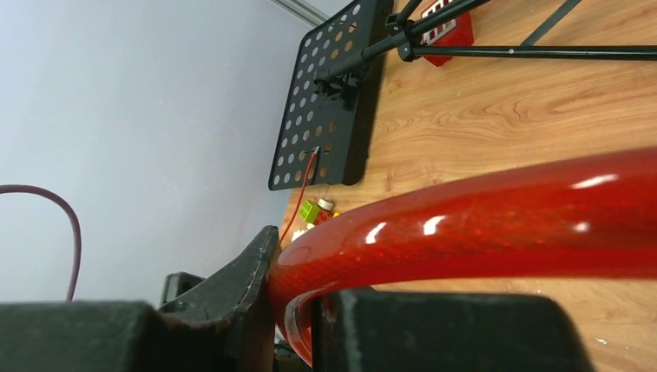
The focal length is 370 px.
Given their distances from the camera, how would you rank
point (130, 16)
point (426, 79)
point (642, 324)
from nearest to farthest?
point (642, 324), point (426, 79), point (130, 16)

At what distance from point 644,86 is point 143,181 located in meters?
0.772

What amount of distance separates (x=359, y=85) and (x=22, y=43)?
60.8cm

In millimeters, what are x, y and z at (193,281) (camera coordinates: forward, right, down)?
(261, -96, 68)

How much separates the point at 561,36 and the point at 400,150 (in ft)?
0.804

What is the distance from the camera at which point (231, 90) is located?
84.2cm

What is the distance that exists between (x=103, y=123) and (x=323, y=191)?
449 mm

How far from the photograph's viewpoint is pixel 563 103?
0.400 m

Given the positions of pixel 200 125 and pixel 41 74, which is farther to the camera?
pixel 200 125

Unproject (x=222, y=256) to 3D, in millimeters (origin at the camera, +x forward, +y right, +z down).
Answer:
(825, -239, 159)

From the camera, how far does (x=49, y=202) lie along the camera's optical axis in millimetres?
652

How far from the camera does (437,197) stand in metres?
0.063

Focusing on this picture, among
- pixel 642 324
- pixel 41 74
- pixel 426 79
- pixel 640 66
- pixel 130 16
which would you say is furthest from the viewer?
pixel 130 16

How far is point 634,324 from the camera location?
11.68 inches

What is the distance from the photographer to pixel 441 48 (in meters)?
0.492

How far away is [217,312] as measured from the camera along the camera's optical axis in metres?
0.067

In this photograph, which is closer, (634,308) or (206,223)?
(634,308)

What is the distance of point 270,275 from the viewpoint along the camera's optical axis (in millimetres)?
93

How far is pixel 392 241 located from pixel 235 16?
908 millimetres

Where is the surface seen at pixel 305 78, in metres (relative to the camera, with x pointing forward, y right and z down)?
(0.842, -0.054, -0.242)

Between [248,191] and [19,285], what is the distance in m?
0.462

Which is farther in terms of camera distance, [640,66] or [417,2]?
[417,2]

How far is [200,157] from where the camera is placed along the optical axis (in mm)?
802
